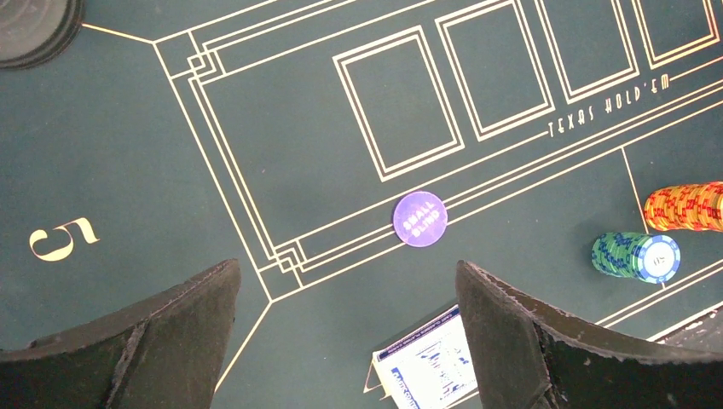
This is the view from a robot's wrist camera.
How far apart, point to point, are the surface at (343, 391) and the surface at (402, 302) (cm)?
9.2cm

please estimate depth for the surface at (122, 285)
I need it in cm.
28.1cm

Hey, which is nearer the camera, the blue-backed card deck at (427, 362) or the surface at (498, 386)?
the surface at (498, 386)

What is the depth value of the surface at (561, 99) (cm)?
32.4cm

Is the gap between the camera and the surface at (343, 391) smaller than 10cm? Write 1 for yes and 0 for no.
0

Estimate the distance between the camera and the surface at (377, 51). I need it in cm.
29.7cm

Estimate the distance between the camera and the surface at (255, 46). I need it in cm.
28.2cm

